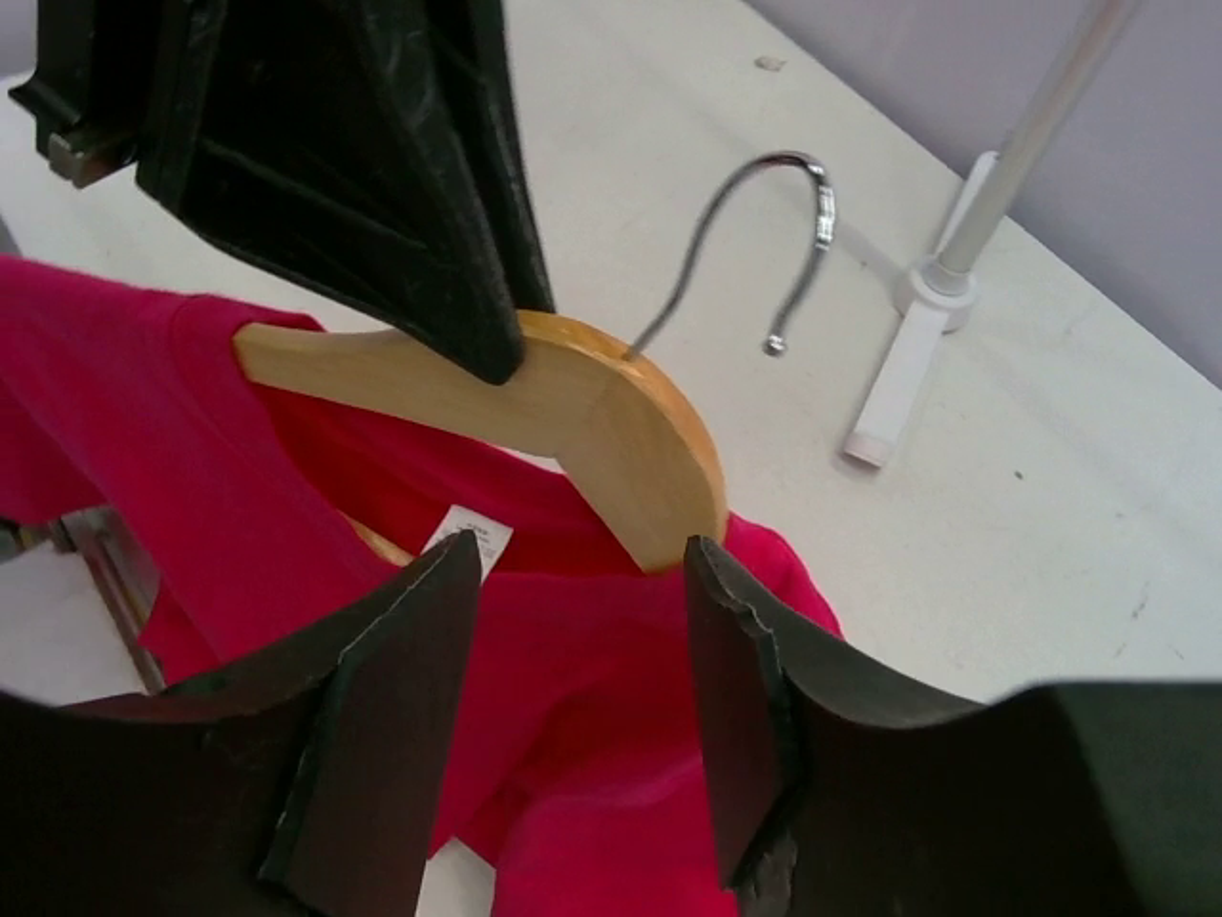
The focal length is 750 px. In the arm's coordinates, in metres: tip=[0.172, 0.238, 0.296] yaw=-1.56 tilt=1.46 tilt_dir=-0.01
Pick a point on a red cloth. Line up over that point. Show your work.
Red cloth: pixel (128, 409)
Where the gripper would land: (531, 791)
Gap right in the picture ≈ -0.154 m
Gap up in the picture ≈ 0.092 m
Picture right, in the arm's axes = (cos(yaw), sin(yaw)) = (cos(-1.56), sin(-1.56)) = (0.011, -1.000)
Picture up, in the arm's axes = (-sin(yaw), cos(yaw)) = (1.000, 0.011)
Move = gap right × picture right + gap up × picture up = -0.154 × (0.011, -1.000) + 0.092 × (1.000, 0.011) = (0.090, 0.155) m
Target = tip + move = (0.172, 0.238) + (0.090, 0.155) = (0.262, 0.393) m
Length of the move = √(0.090² + 0.155²) = 0.179 m
Already lined up (within 0.02 m)? 0.179 ≥ 0.02, so no
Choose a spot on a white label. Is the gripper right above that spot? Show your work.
White label: pixel (493, 535)
Where the gripper would land: (531, 791)
Gap right in the picture ≈ -0.022 m
Gap up in the picture ≈ 0.054 m
Picture right, in the arm's axes = (cos(yaw), sin(yaw)) = (cos(-1.56), sin(-1.56)) = (0.011, -1.000)
Picture up, in the arm's axes = (-sin(yaw), cos(yaw)) = (1.000, 0.011)
Move = gap right × picture right + gap up × picture up = -0.022 × (0.011, -1.000) + 0.054 × (1.000, 0.011) = (0.054, 0.023) m
Target = tip + move = (0.172, 0.238) + (0.054, 0.023) = (0.226, 0.261) m
Length of the move = √(0.054² + 0.023²) = 0.059 m
Lined up (within 0.02 m)? 0.059 ≥ 0.02, so no
